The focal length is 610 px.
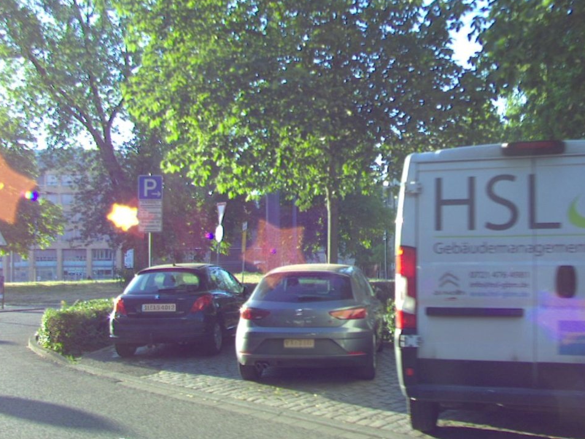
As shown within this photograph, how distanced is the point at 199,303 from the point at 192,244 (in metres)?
32.7

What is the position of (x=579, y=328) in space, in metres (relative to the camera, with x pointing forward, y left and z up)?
(4.02, -1.96, -0.73)

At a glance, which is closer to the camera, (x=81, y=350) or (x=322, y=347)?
(x=322, y=347)

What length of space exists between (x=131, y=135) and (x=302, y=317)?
113 ft

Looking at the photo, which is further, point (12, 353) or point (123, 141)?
point (123, 141)

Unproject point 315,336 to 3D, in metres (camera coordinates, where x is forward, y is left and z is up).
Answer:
(6.99, -0.28, -1.32)

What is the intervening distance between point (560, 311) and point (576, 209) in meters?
0.69

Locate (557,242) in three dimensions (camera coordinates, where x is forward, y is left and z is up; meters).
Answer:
(4.13, -1.85, -0.15)

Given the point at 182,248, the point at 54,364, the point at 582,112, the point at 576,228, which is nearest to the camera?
the point at 576,228

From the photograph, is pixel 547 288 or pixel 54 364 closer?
pixel 547 288

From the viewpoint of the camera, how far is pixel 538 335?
13.5ft

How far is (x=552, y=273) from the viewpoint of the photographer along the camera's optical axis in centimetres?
412

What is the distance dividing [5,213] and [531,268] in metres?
49.1

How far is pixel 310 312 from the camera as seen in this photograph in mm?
7072

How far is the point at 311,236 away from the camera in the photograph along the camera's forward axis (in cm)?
4089

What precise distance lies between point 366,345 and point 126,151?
31173 mm

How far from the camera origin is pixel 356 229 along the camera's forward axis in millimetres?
40213

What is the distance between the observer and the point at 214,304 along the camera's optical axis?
9757mm

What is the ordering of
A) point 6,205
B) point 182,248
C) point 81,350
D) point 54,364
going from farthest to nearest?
point 6,205 → point 182,248 → point 81,350 → point 54,364

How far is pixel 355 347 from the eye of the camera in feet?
23.0

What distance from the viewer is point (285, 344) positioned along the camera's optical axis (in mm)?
7035

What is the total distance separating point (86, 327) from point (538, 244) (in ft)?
31.3

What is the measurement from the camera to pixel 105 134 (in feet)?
117
